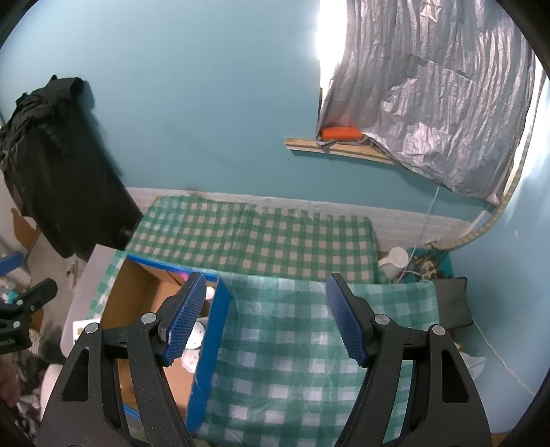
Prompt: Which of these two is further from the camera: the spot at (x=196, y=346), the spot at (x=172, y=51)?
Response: The spot at (x=172, y=51)

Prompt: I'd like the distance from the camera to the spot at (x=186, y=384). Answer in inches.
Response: 12.2 in

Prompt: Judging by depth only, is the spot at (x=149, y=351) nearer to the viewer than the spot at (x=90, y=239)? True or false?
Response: True

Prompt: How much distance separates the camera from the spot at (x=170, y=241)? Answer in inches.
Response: 37.1 in

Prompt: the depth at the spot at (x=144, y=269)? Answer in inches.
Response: 16.6 in

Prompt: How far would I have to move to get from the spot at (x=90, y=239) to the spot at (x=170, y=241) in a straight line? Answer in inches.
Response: 20.1 in

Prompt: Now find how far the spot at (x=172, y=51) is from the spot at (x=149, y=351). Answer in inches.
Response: 31.1 in

